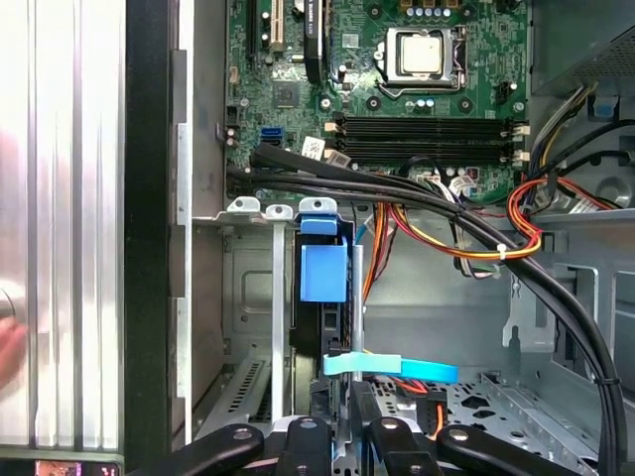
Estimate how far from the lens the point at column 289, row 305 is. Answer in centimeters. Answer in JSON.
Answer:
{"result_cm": 19}
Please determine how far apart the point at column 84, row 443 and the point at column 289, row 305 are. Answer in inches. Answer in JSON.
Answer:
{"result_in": 11}
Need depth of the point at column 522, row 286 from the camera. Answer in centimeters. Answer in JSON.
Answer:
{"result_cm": 28}
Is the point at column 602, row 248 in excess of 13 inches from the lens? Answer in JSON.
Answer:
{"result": false}
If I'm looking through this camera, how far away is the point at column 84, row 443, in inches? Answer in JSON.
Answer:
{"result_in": 14}
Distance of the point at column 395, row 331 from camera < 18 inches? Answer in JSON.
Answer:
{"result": true}
